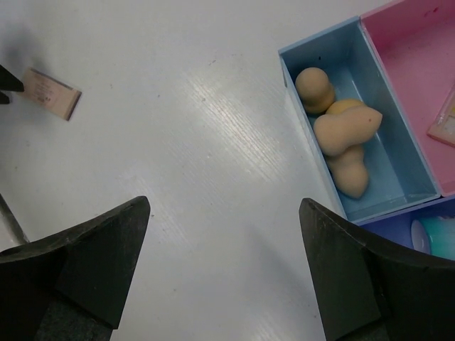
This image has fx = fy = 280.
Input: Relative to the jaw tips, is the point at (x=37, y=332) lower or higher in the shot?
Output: The point at (x=37, y=332) is lower in the shot.
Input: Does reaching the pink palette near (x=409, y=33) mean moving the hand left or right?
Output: I'm going with right.
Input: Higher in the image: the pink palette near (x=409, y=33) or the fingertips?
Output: The pink palette near (x=409, y=33) is higher in the image.
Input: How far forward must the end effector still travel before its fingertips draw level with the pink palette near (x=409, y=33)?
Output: The pink palette near (x=409, y=33): 21.4cm.
